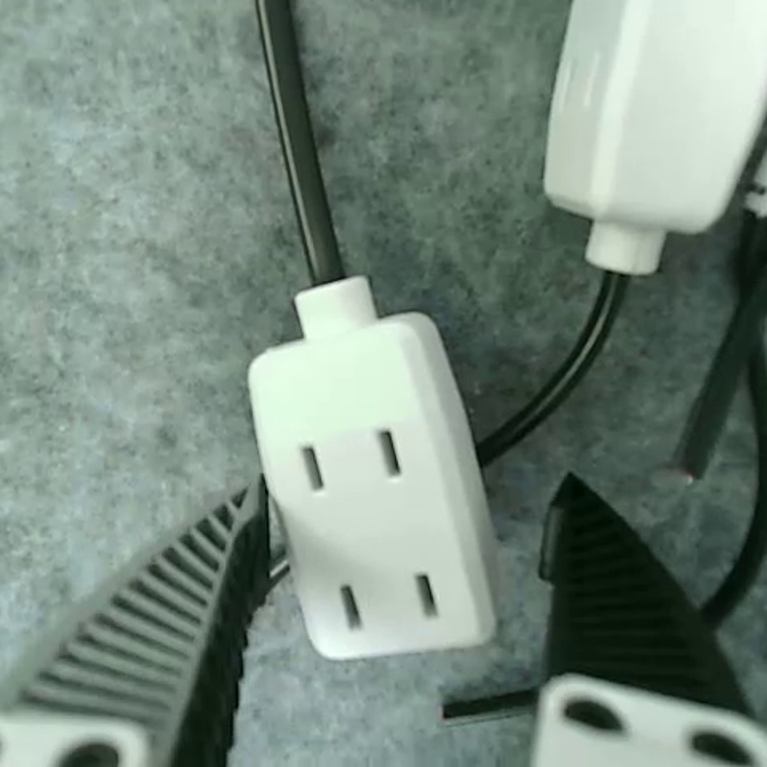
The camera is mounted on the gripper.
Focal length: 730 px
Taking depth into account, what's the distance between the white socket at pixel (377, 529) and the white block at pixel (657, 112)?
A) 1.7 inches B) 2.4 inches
B

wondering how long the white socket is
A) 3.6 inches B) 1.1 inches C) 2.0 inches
C

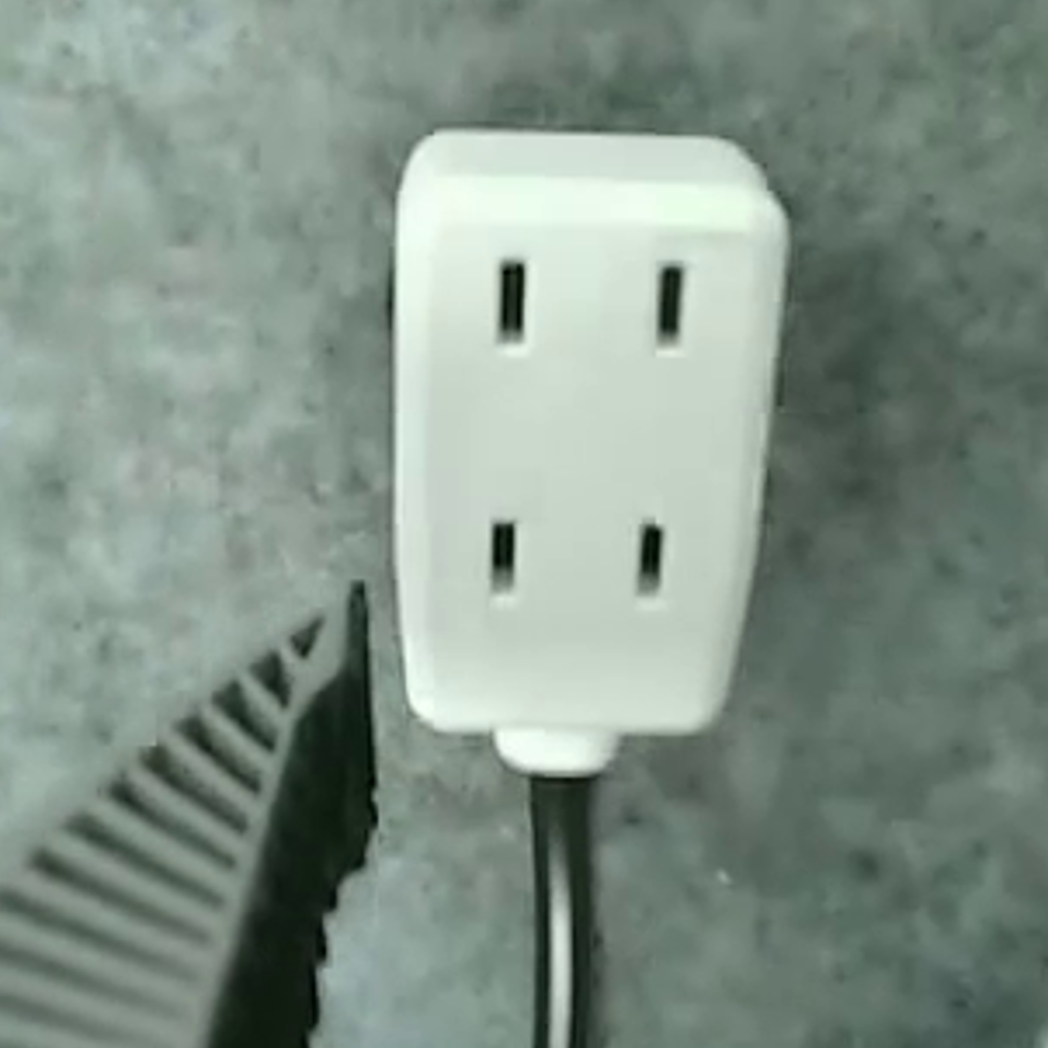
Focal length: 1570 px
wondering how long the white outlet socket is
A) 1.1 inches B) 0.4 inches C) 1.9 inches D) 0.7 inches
C

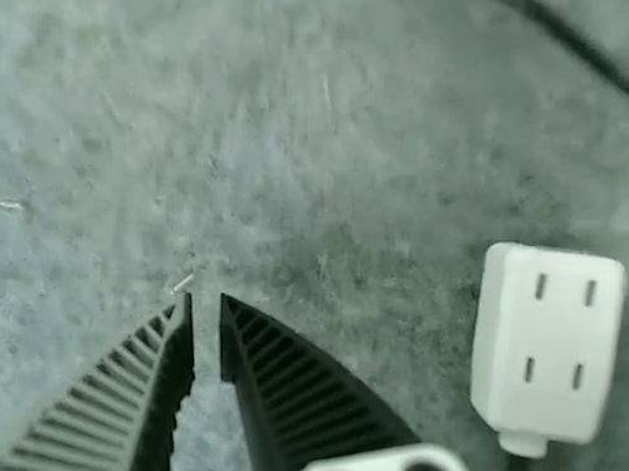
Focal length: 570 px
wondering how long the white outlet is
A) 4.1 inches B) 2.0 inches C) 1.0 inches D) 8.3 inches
B

